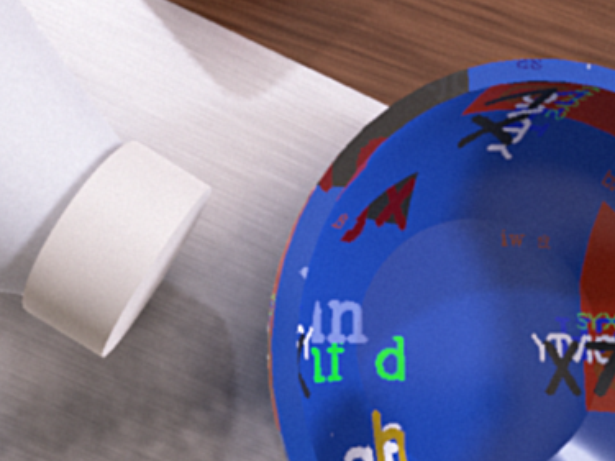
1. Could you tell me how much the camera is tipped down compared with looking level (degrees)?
75
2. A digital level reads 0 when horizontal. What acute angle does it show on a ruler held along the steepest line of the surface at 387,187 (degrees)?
50
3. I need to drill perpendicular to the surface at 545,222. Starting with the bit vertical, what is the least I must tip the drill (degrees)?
35
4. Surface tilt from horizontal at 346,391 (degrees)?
36
